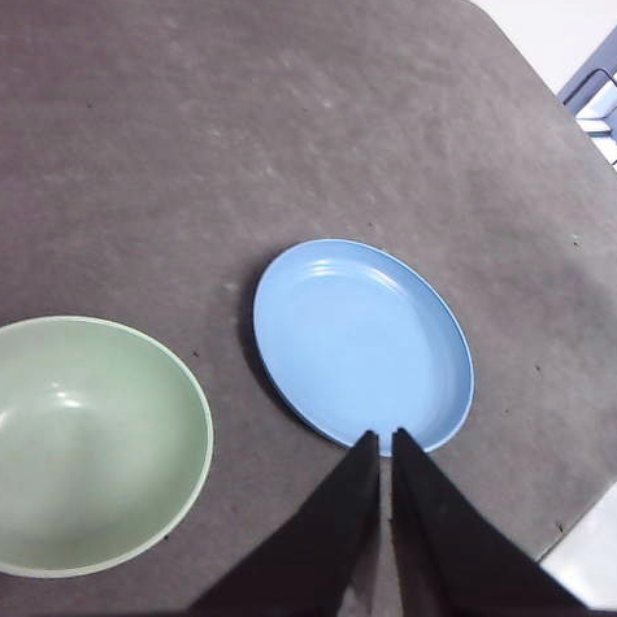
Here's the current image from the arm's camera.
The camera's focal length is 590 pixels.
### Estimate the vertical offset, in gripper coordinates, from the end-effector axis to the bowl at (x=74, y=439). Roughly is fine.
down: 12 cm

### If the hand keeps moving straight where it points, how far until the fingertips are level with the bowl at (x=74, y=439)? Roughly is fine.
19 cm

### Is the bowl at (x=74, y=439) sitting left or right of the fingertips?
left

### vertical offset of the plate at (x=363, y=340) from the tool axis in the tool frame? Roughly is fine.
down: 13 cm

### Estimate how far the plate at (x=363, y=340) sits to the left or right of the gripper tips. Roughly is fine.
left: 2 cm

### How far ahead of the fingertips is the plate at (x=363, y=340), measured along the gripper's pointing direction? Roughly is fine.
35 cm

